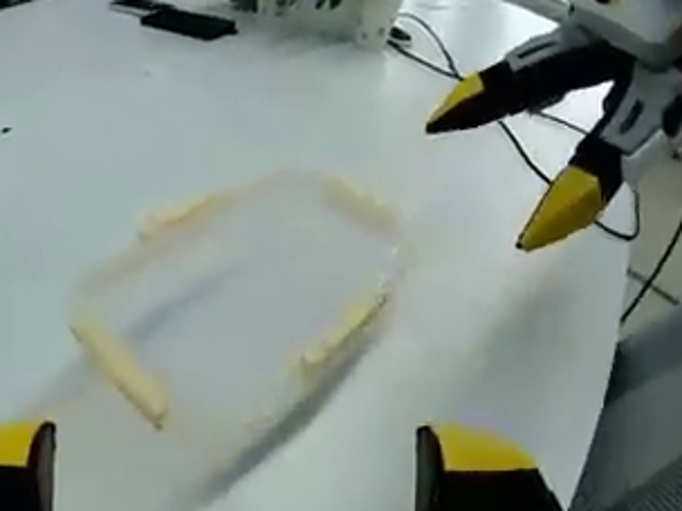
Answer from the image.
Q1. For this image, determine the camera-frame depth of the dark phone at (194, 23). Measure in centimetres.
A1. 68.3

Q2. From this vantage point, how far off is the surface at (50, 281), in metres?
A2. 0.274

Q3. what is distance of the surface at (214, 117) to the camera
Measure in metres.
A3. 0.474

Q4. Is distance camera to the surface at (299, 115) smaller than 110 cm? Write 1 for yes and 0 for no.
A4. 1

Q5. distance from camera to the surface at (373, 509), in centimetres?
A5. 21.9

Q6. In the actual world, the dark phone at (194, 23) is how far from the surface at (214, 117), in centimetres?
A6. 32.9

